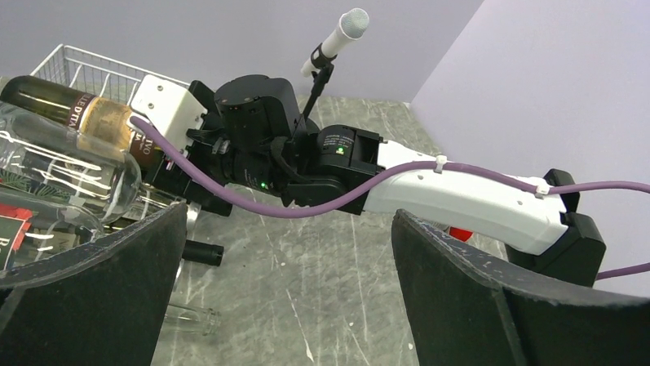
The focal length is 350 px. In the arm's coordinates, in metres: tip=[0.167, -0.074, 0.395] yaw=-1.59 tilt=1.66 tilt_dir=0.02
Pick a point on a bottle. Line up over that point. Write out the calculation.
Bottle: pixel (17, 227)
Going straight down, the gripper lands: below the picture
Offset right in the picture ~ -0.166 m
Offset up in the picture ~ 0.072 m
Picture right, in the arm's axes = (cos(yaw), sin(yaw)) = (cos(-1.59), sin(-1.59)) = (-0.019, -1.000)
Picture up, in the arm's axes = (-sin(yaw), cos(yaw)) = (1.000, -0.019)
Move = offset right * picture right + offset up * picture up = -0.166 * (-0.019, -1.000) + 0.072 * (1.000, -0.019) = (0.075, 0.165) m
New position = tip + move = (0.167, -0.074) + (0.075, 0.165) = (0.242, 0.091) m
Distance to move = sqrt(0.075**2 + 0.165**2) = 0.181 m
Lined up before moving (within 0.02 m)? 0.181 >= 0.02, so no
